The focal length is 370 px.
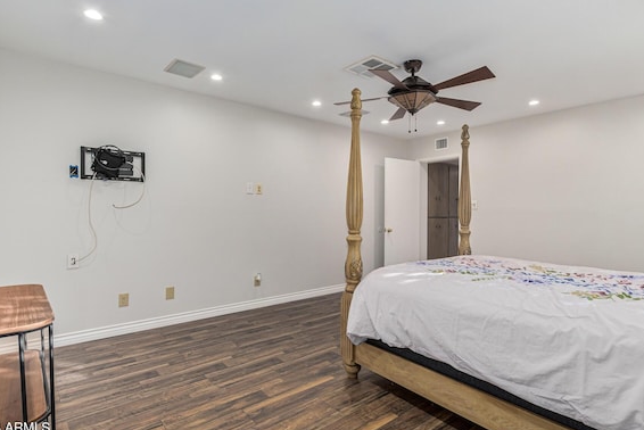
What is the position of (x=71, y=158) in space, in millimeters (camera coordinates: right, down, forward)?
(-2155, -488, 3218)

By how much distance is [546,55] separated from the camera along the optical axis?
2780 millimetres

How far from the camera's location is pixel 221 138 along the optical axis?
408 centimetres

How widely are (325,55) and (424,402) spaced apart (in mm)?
2572

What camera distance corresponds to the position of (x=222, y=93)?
3.89m

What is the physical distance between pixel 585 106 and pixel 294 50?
11.2ft

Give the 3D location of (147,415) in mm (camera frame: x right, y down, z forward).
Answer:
(-996, 1146, 2161)

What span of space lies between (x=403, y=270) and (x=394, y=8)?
1689 millimetres

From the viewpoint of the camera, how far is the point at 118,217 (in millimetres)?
3471

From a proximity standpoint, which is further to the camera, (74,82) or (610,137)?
(610,137)

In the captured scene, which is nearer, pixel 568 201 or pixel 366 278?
pixel 366 278

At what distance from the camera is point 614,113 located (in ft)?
12.5

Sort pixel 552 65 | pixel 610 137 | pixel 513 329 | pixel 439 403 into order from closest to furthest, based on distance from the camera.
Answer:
pixel 513 329 < pixel 439 403 < pixel 552 65 < pixel 610 137

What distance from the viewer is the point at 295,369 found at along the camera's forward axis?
8.99 feet

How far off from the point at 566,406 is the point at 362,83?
115 inches

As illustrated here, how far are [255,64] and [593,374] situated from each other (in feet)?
9.89

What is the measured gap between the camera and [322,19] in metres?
2.36

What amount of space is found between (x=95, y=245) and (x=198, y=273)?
1002 millimetres

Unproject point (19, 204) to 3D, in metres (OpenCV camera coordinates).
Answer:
(-2.41, -0.09, 3.01)

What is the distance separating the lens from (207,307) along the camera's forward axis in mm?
4029

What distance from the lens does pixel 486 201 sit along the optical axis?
16.3 ft

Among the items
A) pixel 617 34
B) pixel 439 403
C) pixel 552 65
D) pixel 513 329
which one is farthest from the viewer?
pixel 552 65

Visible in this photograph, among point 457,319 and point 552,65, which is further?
point 552,65
